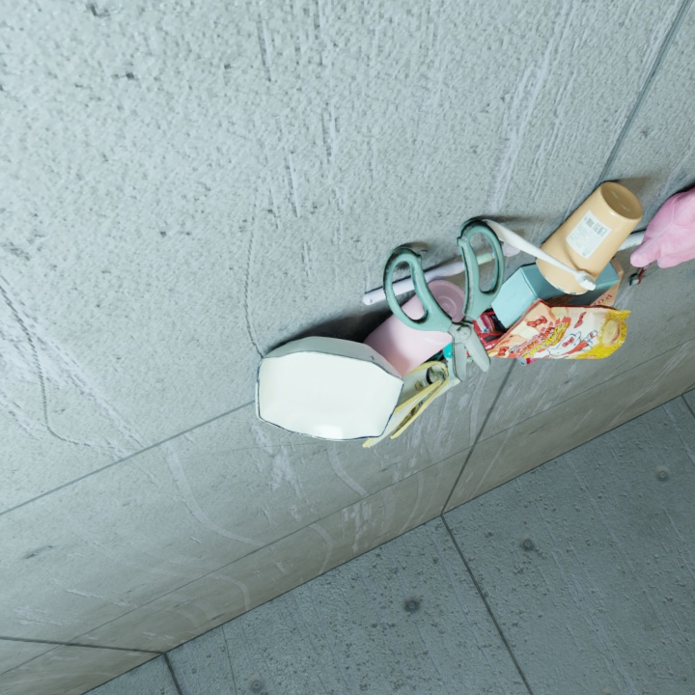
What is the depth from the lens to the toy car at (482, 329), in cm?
119.4
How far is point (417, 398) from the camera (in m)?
1.234
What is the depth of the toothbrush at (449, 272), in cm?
96.6
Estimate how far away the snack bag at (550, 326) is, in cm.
115.9
